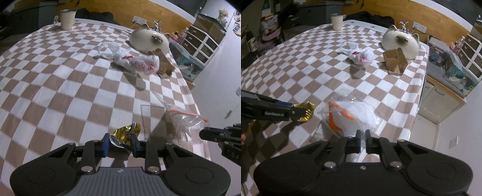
Looking at this photo, is the spot at (164,73) farther from the camera than the spot at (100,118)?
Answer:
yes
Report the depth difference of the spot at (131,76) with respect to the spot at (40,131). Answer in a sentence.
Answer:
The offset in depth of the spot at (131,76) relative to the spot at (40,131) is 14.2 cm.
Depth estimate for the spot at (49,178), please. Answer in a sentence.
Answer:
The depth of the spot at (49,178) is 4.5 cm.
Can you tell how far the crumpled gold foil wrapper at pixel (125,133) is from the camera? Answer in a sentence.
Answer:
The crumpled gold foil wrapper at pixel (125,133) is at a depth of 15.8 cm.
Quick one: depth of the spot at (168,92)? Answer in a sentence.
Answer:
From where the picture was taken, the spot at (168,92) is about 29.9 cm away.
How far apart are the crumpled gold foil wrapper at pixel (125,133) and the spot at (104,61) in real space, point to point? Answer in a sentence.
Answer:
The crumpled gold foil wrapper at pixel (125,133) and the spot at (104,61) are 22.5 cm apart.
Could you estimate how far the spot at (104,61) is from the camera? Answer in a sentence.
Answer:
The z-distance from the camera to the spot at (104,61) is 29.6 cm.
